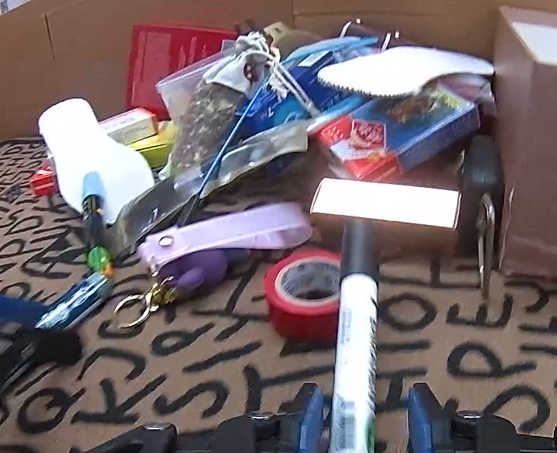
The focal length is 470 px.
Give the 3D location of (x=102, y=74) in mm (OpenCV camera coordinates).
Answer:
(-232, -197, 566)

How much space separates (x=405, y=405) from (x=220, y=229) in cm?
13.5

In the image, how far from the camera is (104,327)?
0.243 metres

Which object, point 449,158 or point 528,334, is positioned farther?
point 449,158

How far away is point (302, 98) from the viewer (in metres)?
0.325

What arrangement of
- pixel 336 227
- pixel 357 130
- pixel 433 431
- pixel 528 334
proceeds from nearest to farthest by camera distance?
pixel 433 431
pixel 528 334
pixel 336 227
pixel 357 130

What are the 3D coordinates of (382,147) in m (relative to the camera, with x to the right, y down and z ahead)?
(0.062, -0.049, 0.282)

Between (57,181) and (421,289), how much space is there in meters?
0.362

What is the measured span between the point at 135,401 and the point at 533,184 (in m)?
0.212

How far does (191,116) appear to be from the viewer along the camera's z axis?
1.120 ft

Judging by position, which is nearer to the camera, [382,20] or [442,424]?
[442,424]

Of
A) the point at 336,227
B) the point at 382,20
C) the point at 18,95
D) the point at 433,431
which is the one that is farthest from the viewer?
the point at 18,95

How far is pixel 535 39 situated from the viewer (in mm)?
380

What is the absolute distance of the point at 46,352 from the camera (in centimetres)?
20.4

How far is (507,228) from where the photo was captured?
226 mm

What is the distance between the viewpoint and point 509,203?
22.3 centimetres

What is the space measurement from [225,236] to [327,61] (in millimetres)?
160

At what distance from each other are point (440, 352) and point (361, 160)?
12.8 centimetres

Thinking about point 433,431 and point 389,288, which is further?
point 389,288

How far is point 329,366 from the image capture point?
0.660ft

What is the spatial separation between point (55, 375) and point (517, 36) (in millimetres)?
309

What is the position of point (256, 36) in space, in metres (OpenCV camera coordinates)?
(-0.022, -0.148, 0.353)

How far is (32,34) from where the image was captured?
56.6 cm
